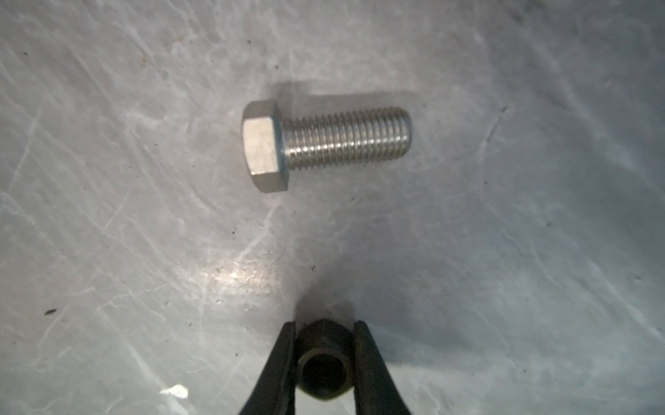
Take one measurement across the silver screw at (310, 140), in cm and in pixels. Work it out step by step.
Actual size ≈ 4.9 cm
Edges: (244, 148), (411, 130)
Size in the image = √((411 − 244)² + (148 − 130)²) = 168 px
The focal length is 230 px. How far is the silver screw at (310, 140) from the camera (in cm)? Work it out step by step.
Distance from the camera = focal length × actual size ÷ size in the image = 230 × 4.9 ÷ 168 = 6.7 cm
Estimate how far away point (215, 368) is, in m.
0.106
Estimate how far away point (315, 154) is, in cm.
6.9
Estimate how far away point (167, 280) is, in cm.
9.9
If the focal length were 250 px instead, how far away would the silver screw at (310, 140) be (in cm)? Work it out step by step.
Distance from the camera = focal length × actual size ÷ size in the image = 250 × 4.9 ÷ 168 = 7.3 cm
